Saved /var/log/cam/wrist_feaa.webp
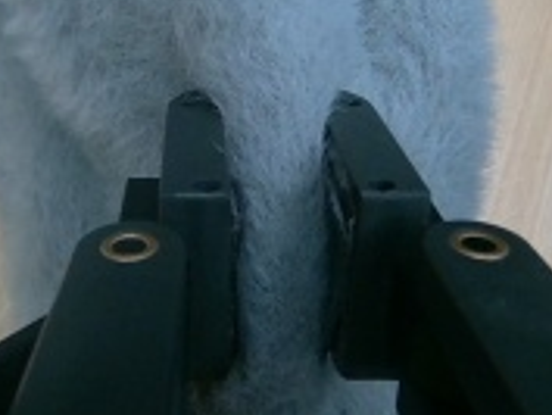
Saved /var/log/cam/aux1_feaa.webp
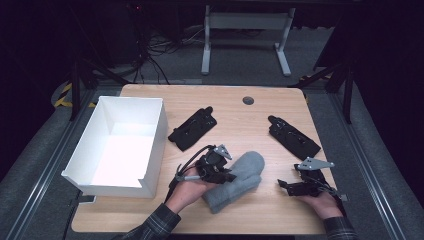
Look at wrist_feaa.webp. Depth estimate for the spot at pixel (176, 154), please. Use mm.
91 millimeters.
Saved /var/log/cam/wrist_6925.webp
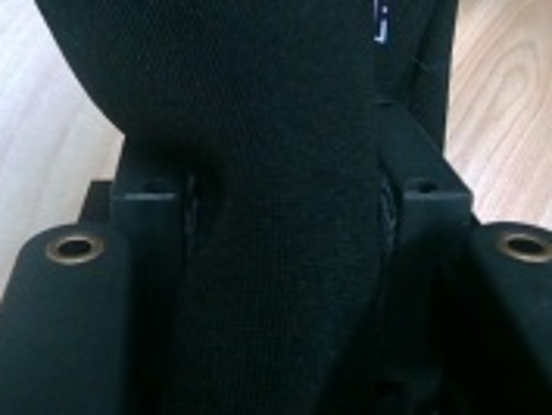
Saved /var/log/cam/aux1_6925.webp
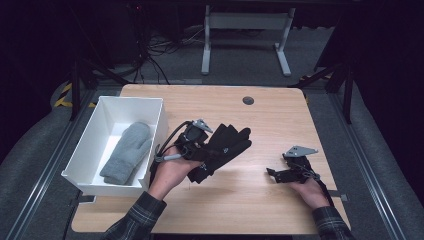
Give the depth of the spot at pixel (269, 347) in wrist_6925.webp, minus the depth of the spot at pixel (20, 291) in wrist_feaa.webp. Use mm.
-68 millimeters.
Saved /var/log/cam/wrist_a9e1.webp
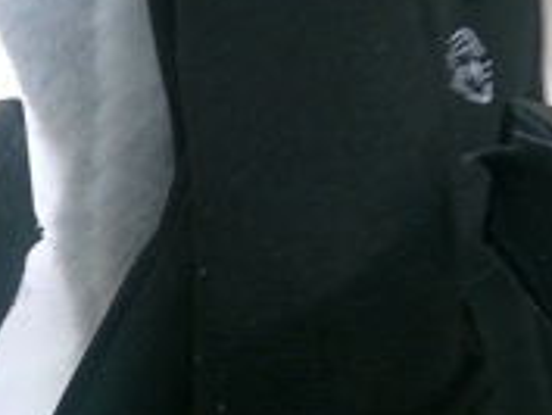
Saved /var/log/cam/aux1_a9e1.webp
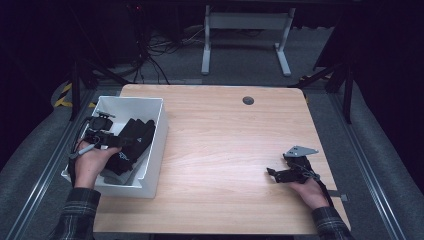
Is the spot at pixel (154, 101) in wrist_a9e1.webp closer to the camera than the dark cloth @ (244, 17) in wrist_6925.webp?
Nope.
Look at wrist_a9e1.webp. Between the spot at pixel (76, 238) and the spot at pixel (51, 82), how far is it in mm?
45 millimeters.
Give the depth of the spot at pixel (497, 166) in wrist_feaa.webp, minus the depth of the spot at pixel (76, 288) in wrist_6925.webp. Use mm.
136 millimeters.
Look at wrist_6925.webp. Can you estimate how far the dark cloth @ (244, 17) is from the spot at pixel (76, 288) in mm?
37 millimeters.
